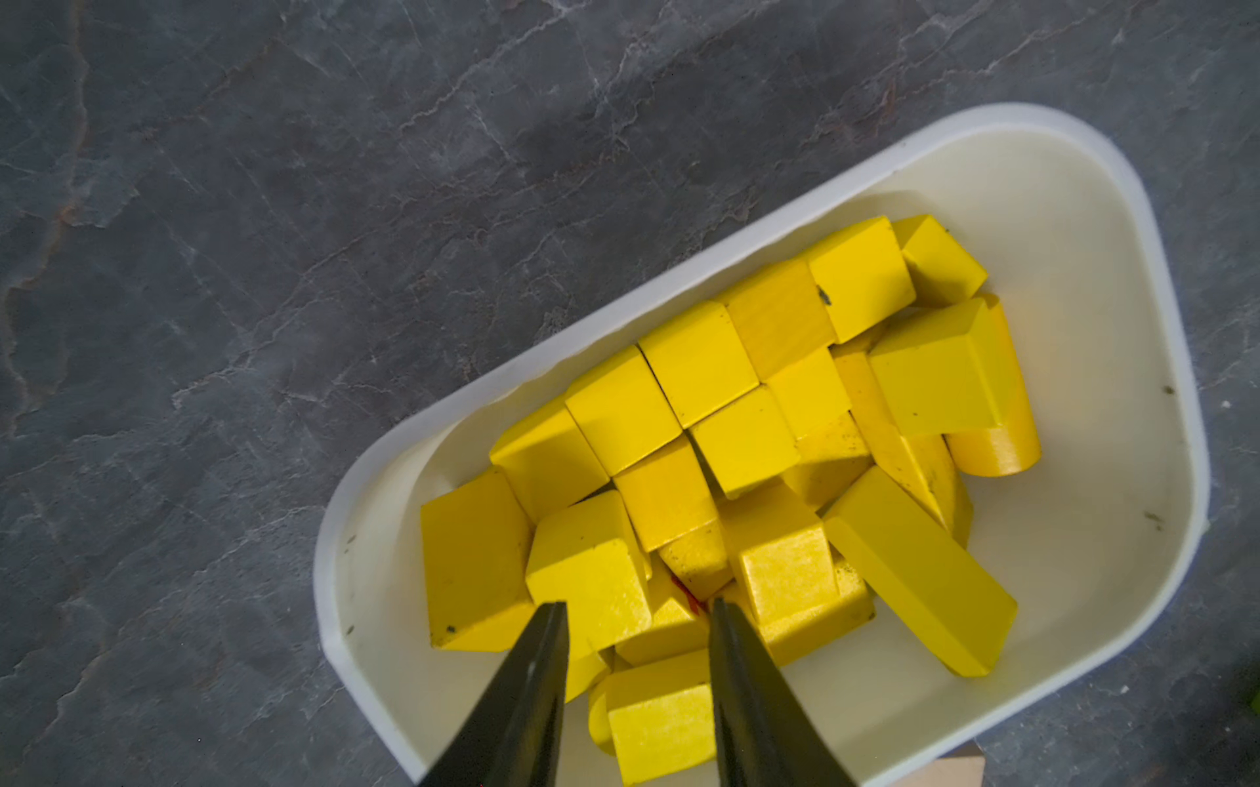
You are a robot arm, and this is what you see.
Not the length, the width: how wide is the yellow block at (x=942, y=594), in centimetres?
3.2 cm
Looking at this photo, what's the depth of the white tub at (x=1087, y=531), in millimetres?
154 mm
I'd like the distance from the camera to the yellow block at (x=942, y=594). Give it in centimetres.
14.9 cm
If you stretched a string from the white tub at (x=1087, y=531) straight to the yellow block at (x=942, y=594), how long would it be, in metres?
0.058 m
